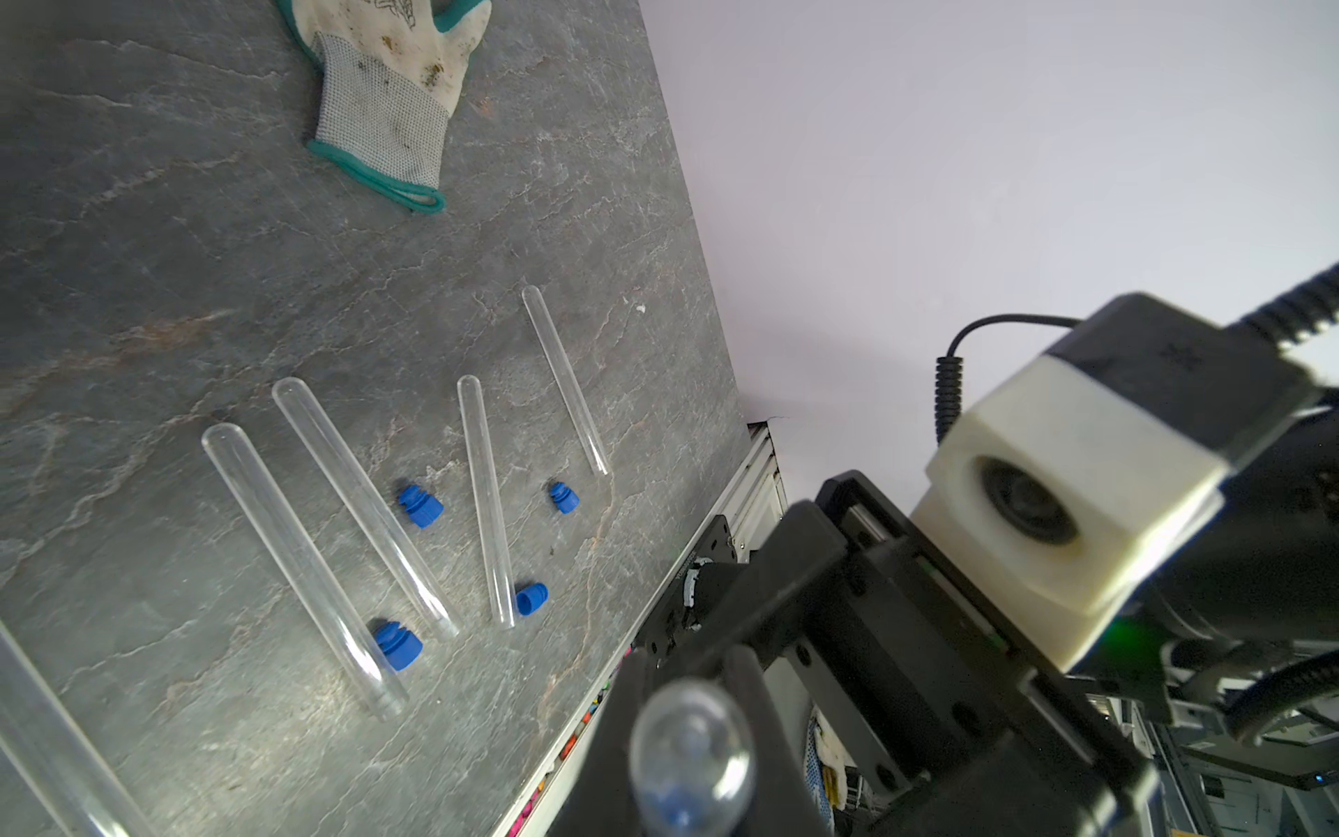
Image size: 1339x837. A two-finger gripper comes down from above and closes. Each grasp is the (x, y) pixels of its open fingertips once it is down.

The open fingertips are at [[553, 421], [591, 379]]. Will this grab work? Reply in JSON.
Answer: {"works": true}

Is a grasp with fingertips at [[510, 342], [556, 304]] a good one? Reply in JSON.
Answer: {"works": false, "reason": "off_balance"}

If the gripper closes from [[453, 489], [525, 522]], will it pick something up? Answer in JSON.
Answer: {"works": true}

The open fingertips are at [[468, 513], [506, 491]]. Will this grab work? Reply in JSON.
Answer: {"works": true}

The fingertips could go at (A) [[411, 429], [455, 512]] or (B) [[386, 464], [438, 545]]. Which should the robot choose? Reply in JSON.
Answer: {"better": "B", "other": "misses"}

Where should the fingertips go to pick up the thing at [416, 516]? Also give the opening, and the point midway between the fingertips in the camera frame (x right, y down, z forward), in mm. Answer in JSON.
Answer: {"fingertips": [[388, 536], [433, 479]], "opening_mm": 36, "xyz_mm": [-144, 48, 257]}

